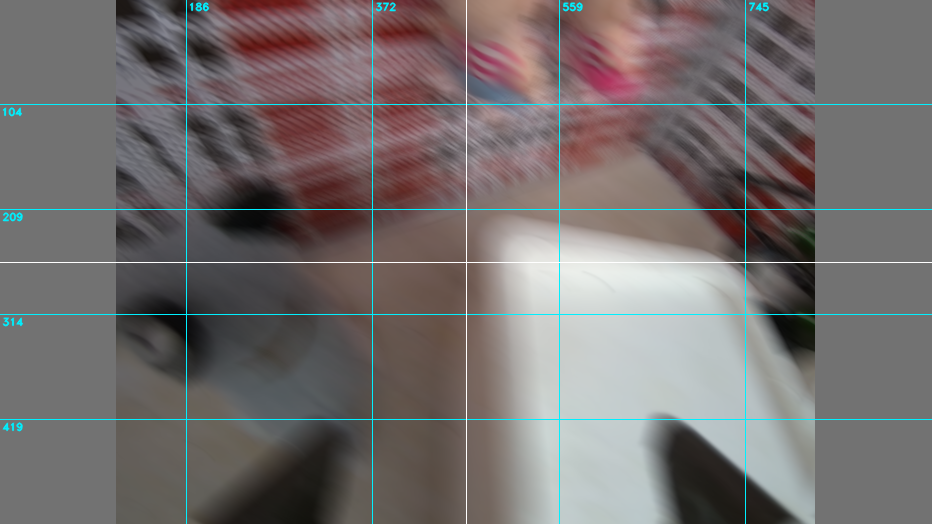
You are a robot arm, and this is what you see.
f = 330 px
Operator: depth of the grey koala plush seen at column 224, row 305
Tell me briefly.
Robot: Around 22.8 cm.
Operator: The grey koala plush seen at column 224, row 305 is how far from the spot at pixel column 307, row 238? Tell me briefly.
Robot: They're about 30.1 cm apart.
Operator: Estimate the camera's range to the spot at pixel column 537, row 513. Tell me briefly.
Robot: Around 12.9 cm.
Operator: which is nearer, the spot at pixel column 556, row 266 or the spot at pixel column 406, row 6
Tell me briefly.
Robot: That would be the spot at pixel column 556, row 266.
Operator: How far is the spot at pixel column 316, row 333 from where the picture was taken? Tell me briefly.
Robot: Somewhere near 31.6 cm.
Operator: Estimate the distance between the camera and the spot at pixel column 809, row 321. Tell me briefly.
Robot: I'd estimate 33.9 cm.
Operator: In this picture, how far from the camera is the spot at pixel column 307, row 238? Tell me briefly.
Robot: I'd say 51.3 cm.
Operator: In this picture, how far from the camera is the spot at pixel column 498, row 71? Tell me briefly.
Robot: Roughly 30.5 cm.
